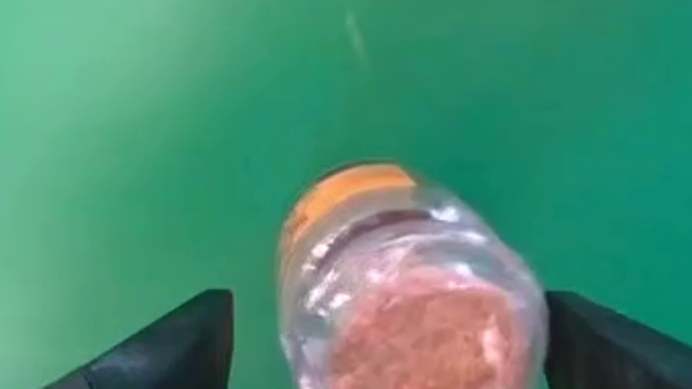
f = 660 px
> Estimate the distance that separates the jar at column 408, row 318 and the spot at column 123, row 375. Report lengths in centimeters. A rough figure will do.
My estimate is 4 cm.
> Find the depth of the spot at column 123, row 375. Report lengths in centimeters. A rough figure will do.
Somewhere near 7 cm.
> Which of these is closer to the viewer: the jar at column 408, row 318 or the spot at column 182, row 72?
The jar at column 408, row 318, I think.
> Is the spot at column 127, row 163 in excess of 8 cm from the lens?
yep
